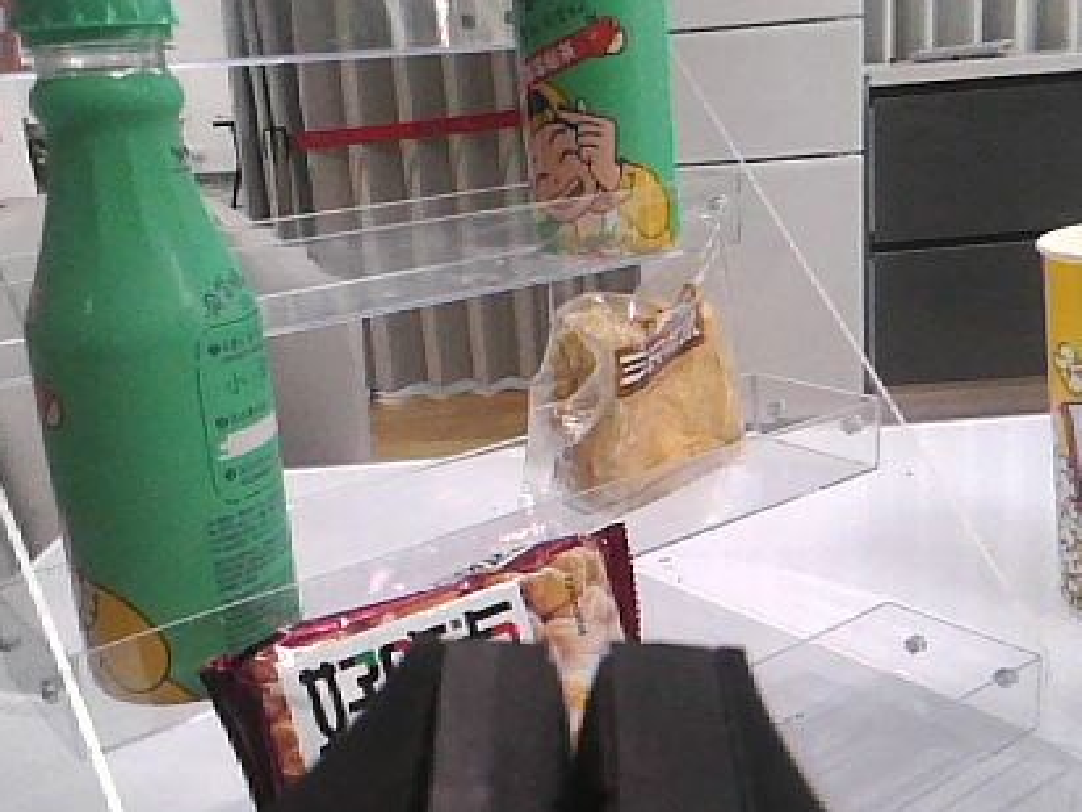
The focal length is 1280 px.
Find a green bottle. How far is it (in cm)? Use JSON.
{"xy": [145, 371], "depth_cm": 35.5}
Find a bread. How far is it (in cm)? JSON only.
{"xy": [631, 384], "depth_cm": 47.9}
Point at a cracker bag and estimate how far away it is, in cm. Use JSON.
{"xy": [347, 655], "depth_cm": 35.9}
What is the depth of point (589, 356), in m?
0.476
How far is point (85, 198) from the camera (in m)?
0.352
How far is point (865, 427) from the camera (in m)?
0.557
